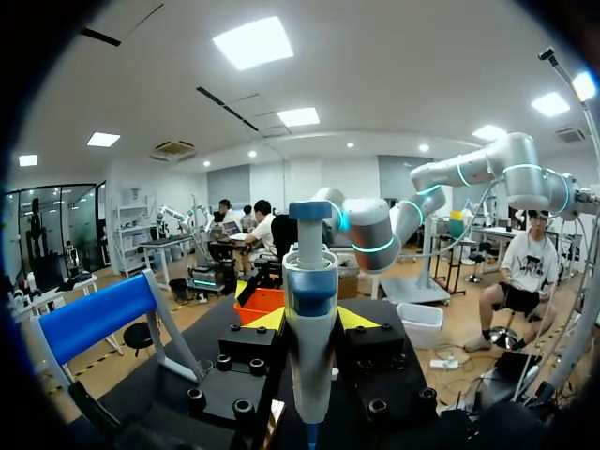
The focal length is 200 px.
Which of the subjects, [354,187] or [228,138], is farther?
[354,187]

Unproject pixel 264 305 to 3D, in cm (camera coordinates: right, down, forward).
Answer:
(-15.7, 25.3, 66.4)

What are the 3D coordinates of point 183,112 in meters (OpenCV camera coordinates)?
(-1.781, -1.715, 2.010)

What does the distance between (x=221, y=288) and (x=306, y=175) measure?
3.74 m

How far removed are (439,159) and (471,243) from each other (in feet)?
13.51

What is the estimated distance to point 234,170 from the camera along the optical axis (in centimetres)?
563.1

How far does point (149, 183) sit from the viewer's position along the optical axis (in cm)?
369.9

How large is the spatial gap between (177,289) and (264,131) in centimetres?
310.8

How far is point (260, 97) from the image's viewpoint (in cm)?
213.3

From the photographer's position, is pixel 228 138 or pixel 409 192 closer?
pixel 228 138

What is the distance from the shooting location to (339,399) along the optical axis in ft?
0.96

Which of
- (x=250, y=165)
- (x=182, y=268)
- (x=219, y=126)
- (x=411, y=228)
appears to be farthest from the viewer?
(x=250, y=165)

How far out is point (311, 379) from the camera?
0.295 ft

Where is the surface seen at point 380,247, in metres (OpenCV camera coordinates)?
(0.157, 0.031, 0.421)

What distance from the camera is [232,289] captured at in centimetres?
256.3

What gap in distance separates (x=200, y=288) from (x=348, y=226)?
268.3 cm

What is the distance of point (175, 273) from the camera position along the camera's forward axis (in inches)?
129.66

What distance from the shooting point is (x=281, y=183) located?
548.0cm

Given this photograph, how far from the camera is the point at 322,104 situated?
8.078 feet

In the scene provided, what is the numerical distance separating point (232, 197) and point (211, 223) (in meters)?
3.01

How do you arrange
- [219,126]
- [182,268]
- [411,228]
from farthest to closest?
[182,268], [219,126], [411,228]

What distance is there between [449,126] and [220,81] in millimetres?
3726

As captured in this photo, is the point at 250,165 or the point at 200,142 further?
the point at 250,165
